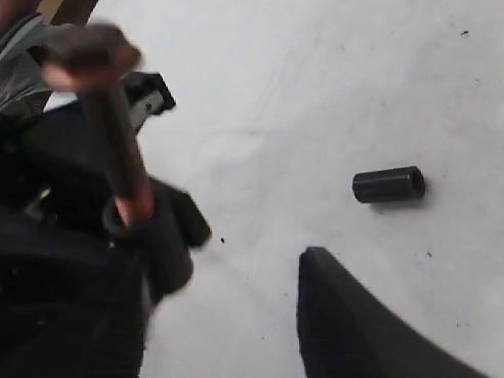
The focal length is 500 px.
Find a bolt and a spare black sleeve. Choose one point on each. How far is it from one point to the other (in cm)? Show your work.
Bolt: pixel (112, 128), depth ≈ 12.0 cm
Spare black sleeve: pixel (387, 184), depth ≈ 26.6 cm
Difference in the image plane ≈ 11.6 cm
Depth difference = 26.6 - 12.0 = 14.6 cm
Straight-line distance = sqrt(difference in the image plane^2 + depth difference^2) = sqrt(11.6^2 + 14.6^2) = 18.6 cm
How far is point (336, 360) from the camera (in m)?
0.087
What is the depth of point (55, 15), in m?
1.610
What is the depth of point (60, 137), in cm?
15.0
